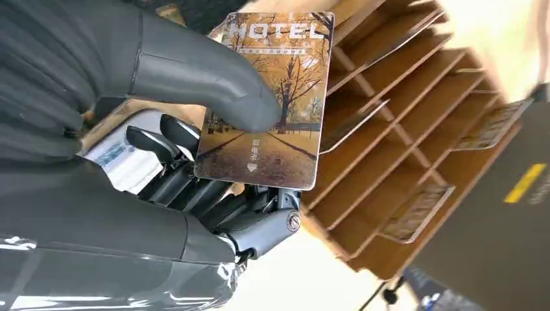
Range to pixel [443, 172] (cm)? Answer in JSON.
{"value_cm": 26.3}

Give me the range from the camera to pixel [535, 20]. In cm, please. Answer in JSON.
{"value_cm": 48.9}

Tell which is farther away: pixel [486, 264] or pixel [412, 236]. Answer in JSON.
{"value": "pixel [486, 264]"}

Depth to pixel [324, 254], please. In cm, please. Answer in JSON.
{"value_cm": 38.8}

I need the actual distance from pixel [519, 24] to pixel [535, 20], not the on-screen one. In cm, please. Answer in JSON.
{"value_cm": 5.0}

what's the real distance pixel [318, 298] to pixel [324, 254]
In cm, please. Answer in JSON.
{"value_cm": 7.5}

